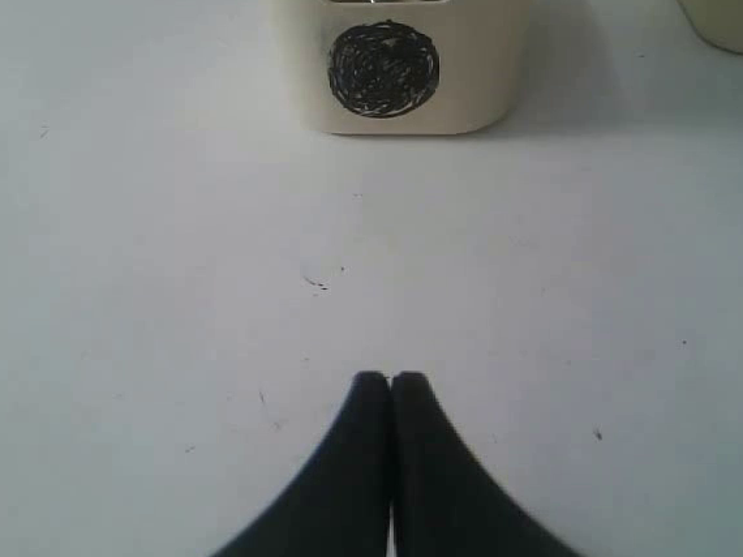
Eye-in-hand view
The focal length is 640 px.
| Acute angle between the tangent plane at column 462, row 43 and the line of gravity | 8° |
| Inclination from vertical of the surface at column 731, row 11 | 3° |
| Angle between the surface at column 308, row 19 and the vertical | 6° |
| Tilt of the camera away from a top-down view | 45° |
